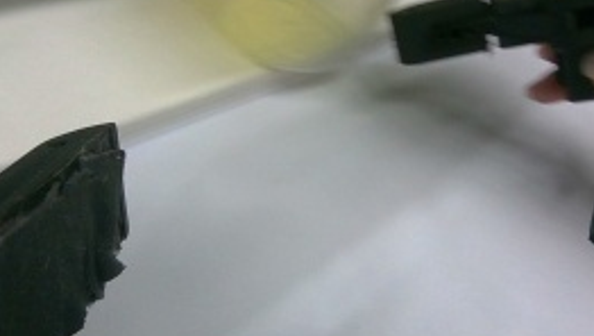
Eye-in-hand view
- In this picture, how far from the camera is the spot at (153, 19) (millimeters)? Digits only.
= 222
- In this picture, how far from the camera is the spot at (107, 307) (millimeters)? Digits only.
= 154
- In this picture, how far from the camera is the spot at (80, 278) (millimeters)? Digits only.
= 77
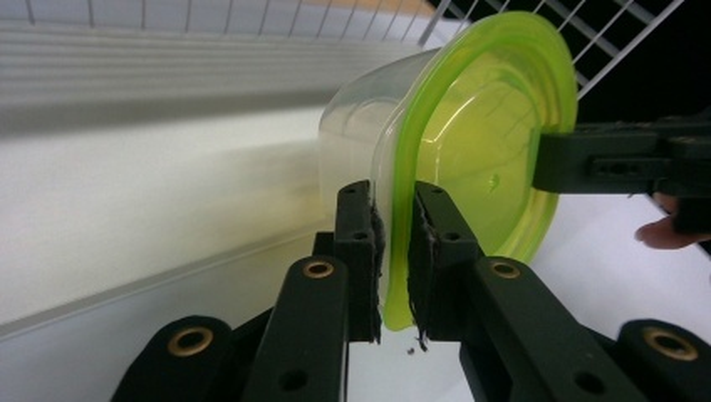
- In this picture, how far from the camera is the spot at (44, 54) (millimeters)? Digits only.
= 175
- In this picture, how far from the camera is the spot at (146, 154) (millimeters)? Digits only.
= 166
- In this picture, how far from the camera is the spot at (54, 131) (millimeters)? Digits only.
= 155
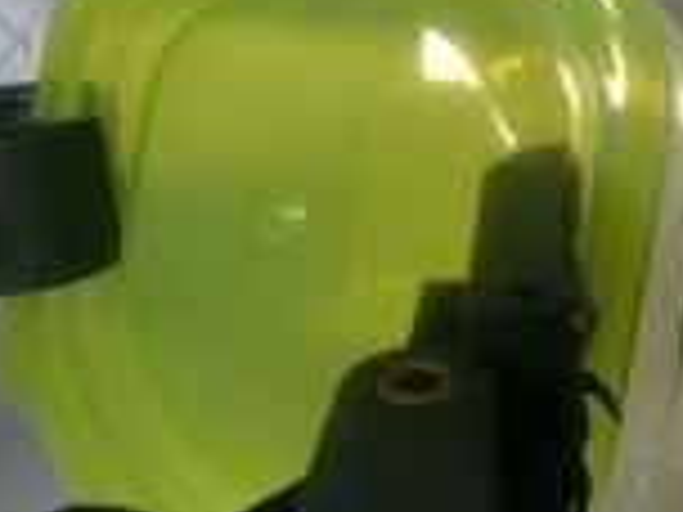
- In this picture, how far from the camera is the spot at (289, 298) (millimeters)? Digits only.
= 145
- In this picture, how far from the camera is the spot at (217, 505) (millimeters)? Digits only.
= 147
- In this picture, how far from the camera is the spot at (231, 451) (millimeters)? Digits only.
= 149
